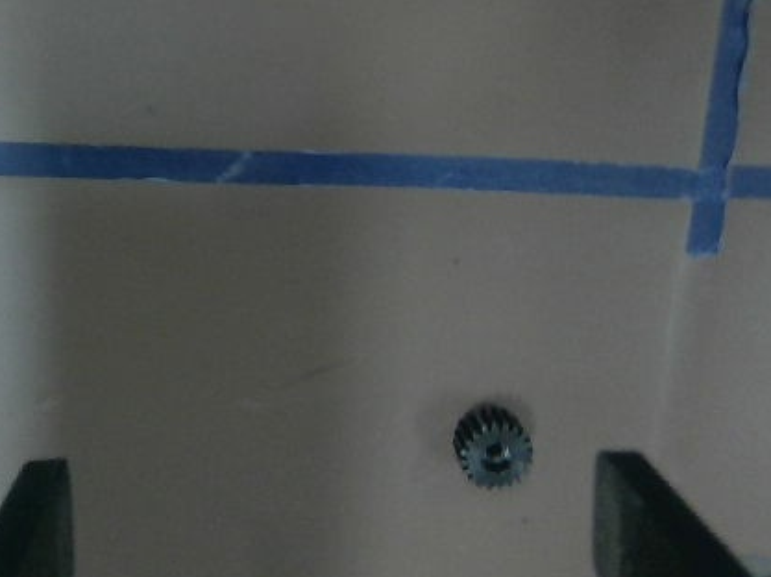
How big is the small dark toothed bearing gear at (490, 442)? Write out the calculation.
True size ≈ 2.6 cm
Edges: (473, 408), (511, 483)
Size in the image = √((511 − 473)² + (483 − 408)²) = 84 px
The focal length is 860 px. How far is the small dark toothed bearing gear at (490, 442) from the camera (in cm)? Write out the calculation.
Depth = focal length × true size / size in the image = 860 × 2.6 / 84 = 26.6 cm
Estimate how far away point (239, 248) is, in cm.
25.2
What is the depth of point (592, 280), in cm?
25.5
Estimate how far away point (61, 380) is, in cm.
25.8
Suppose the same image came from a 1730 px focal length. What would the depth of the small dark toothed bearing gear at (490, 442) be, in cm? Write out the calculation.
Depth = focal length × true size / size in the image = 1730 × 2.6 / 84 = 53.5 cm
